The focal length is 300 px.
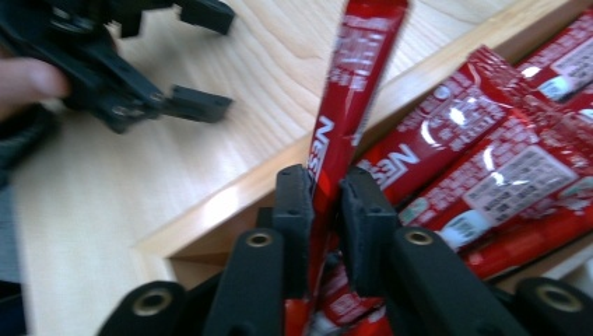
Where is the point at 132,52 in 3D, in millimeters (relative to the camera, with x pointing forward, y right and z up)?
(264, -143, 102)

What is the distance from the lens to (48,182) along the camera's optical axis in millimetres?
236

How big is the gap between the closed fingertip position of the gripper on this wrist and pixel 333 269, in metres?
0.03

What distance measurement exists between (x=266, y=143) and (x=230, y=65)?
0.254ft

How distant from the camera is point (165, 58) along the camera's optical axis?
0.25 meters

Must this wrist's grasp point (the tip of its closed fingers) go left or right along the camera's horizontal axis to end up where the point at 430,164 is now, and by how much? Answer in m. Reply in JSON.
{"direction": "right", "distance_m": 0.039}

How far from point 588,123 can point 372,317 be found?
0.09 meters

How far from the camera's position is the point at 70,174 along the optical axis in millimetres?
234

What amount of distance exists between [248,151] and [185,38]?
12.8 cm

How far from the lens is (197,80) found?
0.775 feet

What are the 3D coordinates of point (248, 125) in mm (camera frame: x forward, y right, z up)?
(211, -33, 30)

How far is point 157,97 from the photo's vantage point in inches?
7.06

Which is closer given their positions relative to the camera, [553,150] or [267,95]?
[553,150]

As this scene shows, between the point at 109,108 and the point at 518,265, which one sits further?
the point at 109,108

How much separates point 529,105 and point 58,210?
28.6 centimetres

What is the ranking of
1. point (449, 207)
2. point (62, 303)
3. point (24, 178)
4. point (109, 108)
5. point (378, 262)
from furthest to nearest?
1. point (24, 178)
2. point (62, 303)
3. point (109, 108)
4. point (449, 207)
5. point (378, 262)

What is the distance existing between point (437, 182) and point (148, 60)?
248 mm

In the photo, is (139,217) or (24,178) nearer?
(139,217)

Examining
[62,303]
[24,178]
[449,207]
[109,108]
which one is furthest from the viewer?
[24,178]

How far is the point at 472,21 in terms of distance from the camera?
198 millimetres

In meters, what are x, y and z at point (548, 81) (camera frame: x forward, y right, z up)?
(0.122, 0.102, 0.035)

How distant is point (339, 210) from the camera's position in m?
0.10

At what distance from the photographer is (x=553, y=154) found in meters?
0.09

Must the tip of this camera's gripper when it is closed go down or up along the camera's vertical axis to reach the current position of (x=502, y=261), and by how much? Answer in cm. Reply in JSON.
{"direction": "down", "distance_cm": 2.1}

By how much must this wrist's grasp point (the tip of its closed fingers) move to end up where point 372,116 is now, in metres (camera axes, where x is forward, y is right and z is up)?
(0.001, 0.020, 0.028)

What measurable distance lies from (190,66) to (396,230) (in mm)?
223

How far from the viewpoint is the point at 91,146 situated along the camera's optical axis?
238 millimetres
